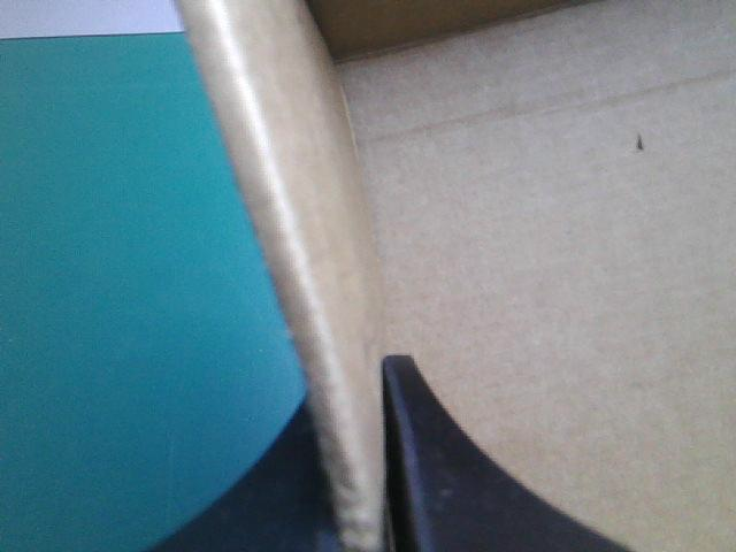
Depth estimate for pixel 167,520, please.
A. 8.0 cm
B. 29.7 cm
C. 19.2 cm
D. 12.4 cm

B

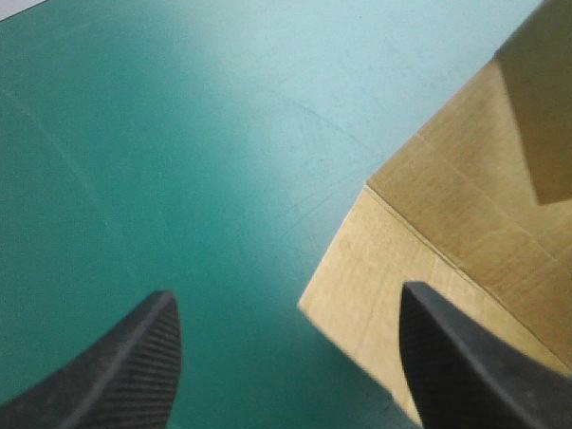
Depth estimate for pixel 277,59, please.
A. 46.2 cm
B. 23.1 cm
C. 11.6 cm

A

